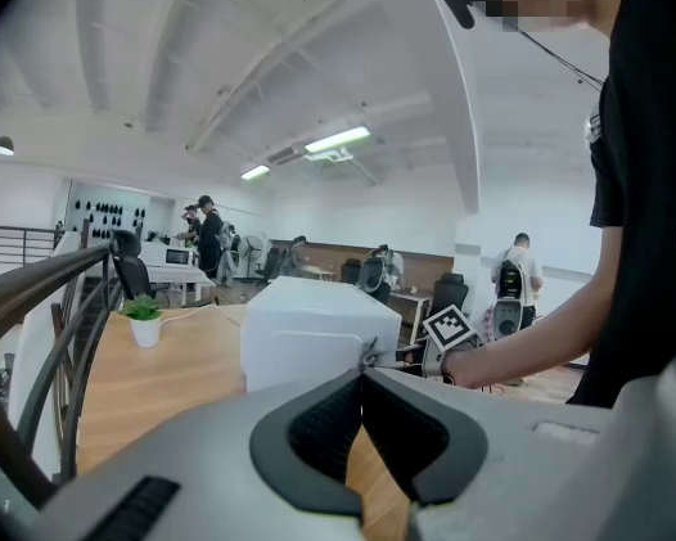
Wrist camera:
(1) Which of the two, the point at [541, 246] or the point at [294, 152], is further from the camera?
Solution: The point at [294, 152].
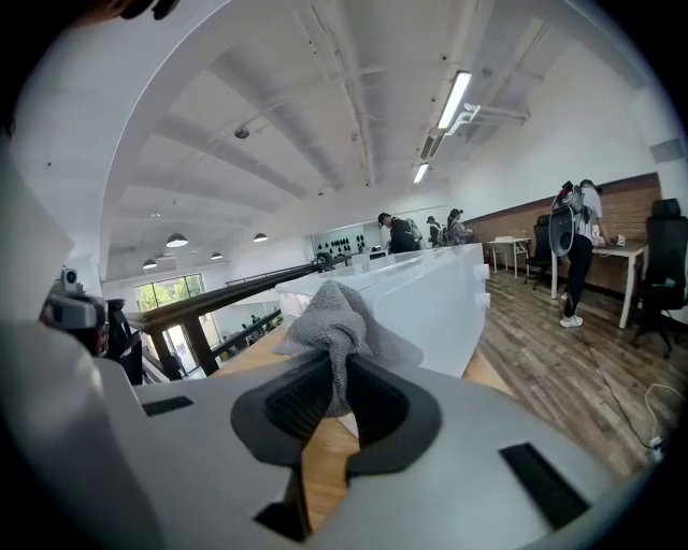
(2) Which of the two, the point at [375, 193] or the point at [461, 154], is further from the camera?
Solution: The point at [375, 193].
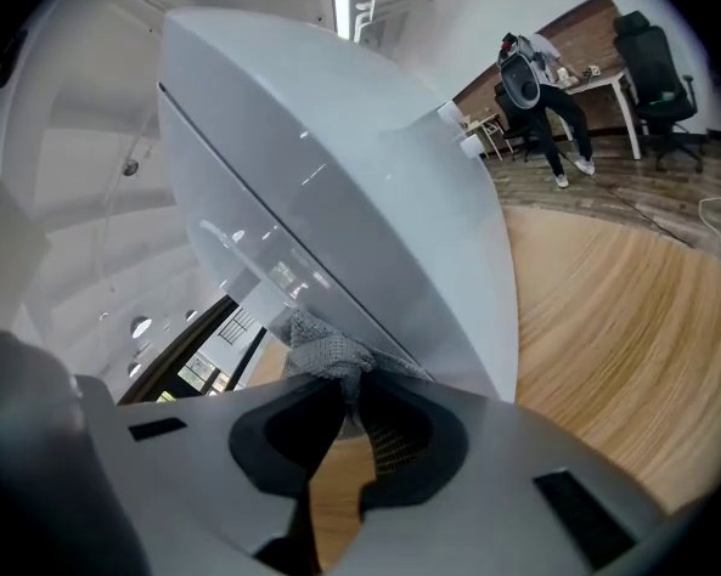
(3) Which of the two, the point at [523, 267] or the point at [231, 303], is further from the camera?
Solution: The point at [231, 303].
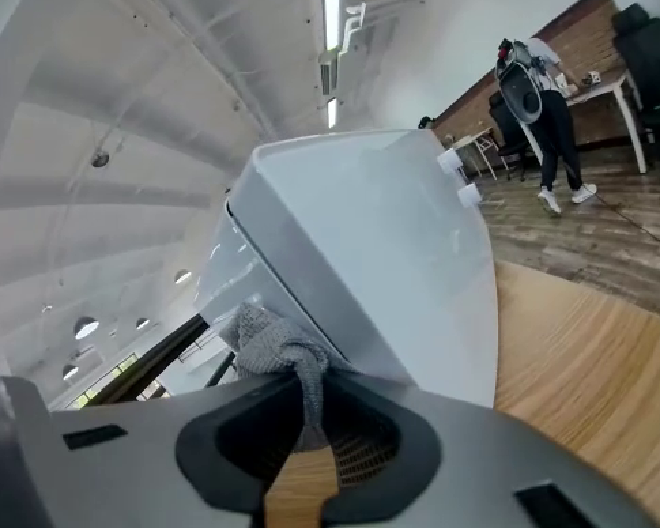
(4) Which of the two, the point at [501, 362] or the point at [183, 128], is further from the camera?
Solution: The point at [183, 128].
